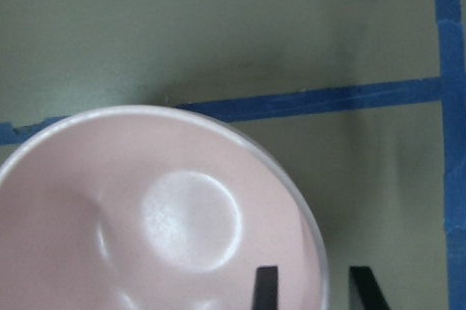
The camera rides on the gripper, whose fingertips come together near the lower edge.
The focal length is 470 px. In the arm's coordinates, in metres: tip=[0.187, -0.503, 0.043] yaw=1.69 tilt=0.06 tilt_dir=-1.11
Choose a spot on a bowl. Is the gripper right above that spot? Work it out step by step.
Bowl: pixel (130, 221)
Going straight down, the gripper lands at: (313, 296)
Gap right in the picture ≈ -0.077 m
Gap up in the picture ≈ 0.015 m
Picture right, in the arm's axes = (cos(yaw), sin(yaw)) = (cos(1.69), sin(1.69)) = (-0.119, 0.993)
Picture up, in the arm's axes = (-sin(yaw), cos(yaw)) = (-0.993, -0.119)
Move = gap right * picture right + gap up * picture up = -0.077 * (-0.119, 0.993) + 0.015 * (-0.993, -0.119) = (-0.006, -0.078) m
New position = tip + move = (0.187, -0.503) + (-0.006, -0.078) = (0.181, -0.581) m
Distance to move = sqrt((-0.006)^2 + (-0.078)^2) = 0.078 m
Lined up (within 0.02 m)? 0.078 >= 0.02, so no
